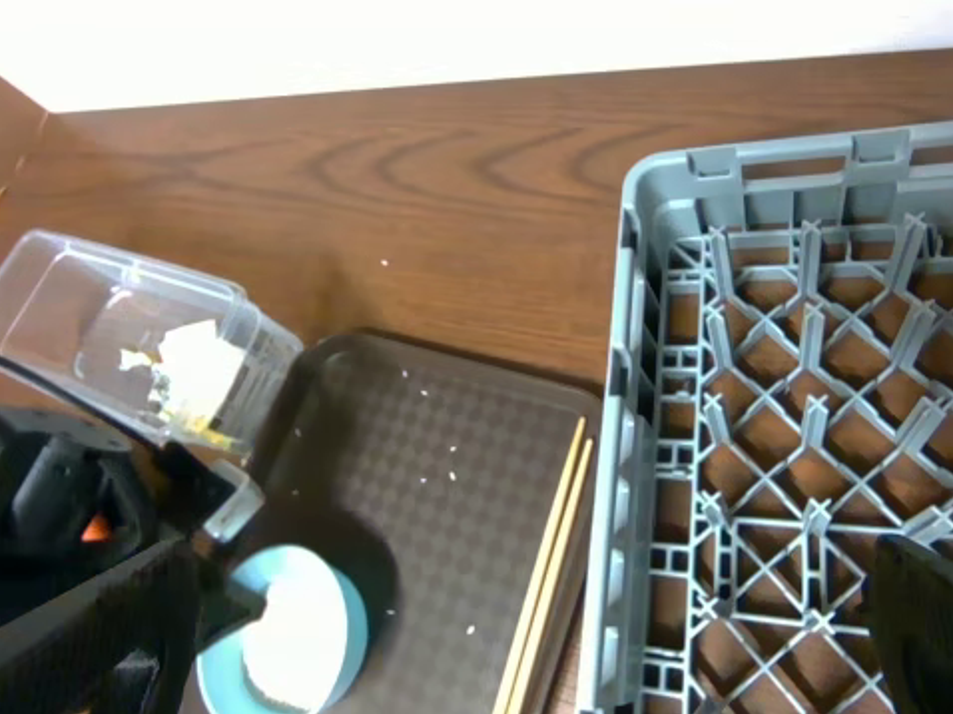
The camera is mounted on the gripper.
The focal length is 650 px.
The grey rack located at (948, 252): nearer than 60 centimetres to the end effector's fingertips? Yes or no?

Yes.

